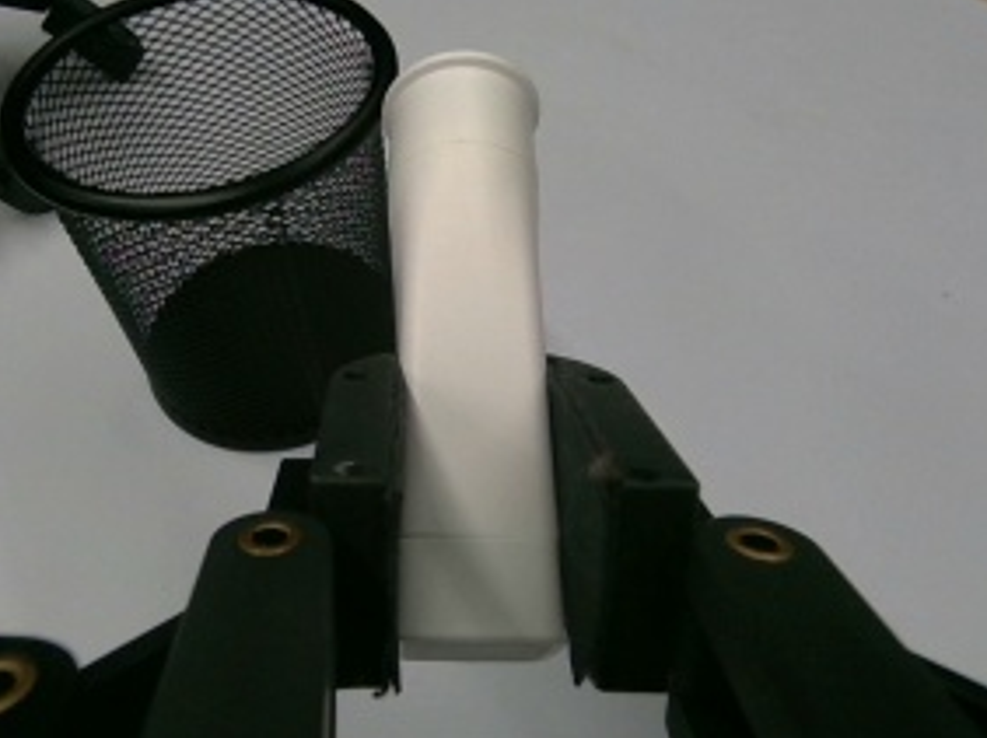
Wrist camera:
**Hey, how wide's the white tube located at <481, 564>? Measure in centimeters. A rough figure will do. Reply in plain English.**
The breadth of the white tube located at <481, 564> is about 2 cm.

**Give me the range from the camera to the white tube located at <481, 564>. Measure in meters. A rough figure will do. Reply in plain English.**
The white tube located at <481, 564> sits 0.08 m from the camera.

